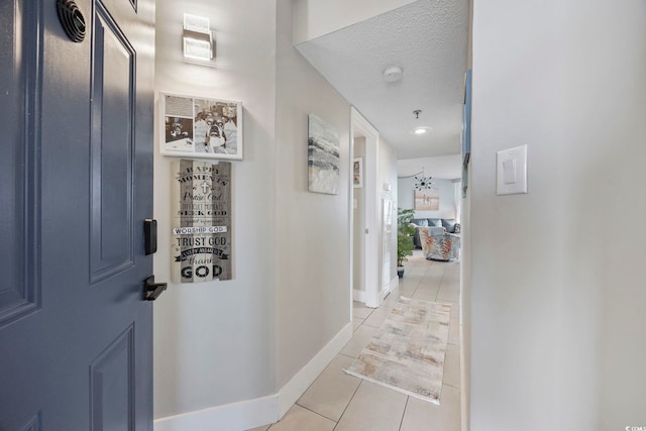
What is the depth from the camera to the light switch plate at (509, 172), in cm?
66.3
